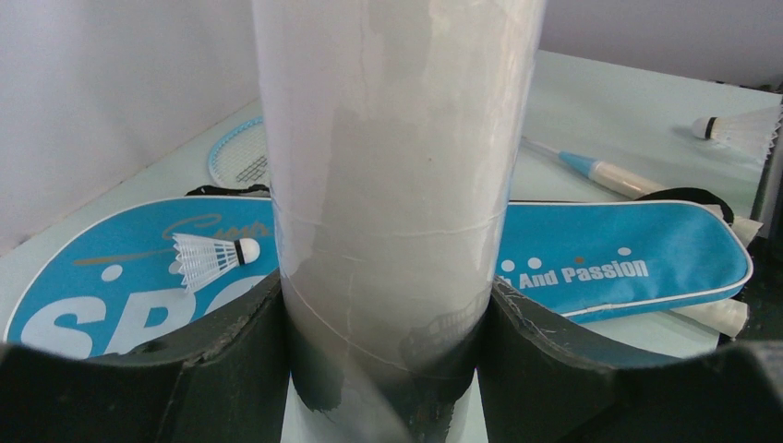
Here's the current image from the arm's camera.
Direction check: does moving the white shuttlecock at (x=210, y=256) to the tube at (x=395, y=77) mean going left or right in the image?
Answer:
Right
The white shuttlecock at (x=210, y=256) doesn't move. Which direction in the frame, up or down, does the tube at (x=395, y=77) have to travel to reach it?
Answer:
Down
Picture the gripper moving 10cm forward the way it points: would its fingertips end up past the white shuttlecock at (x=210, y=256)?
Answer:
Nope
